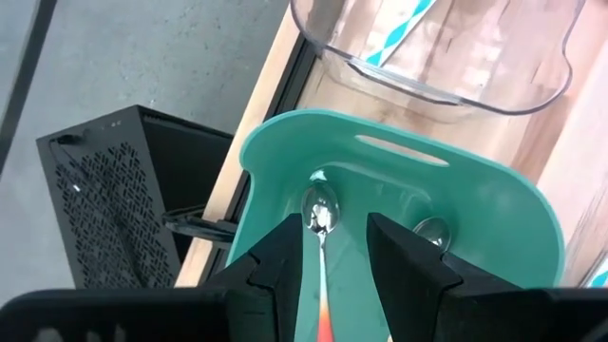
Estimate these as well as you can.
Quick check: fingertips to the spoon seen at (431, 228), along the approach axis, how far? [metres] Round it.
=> 0.13 metres more.
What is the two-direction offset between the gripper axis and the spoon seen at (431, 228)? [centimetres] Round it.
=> It's 9 centimetres to the right and 7 centimetres down in the gripper's frame.
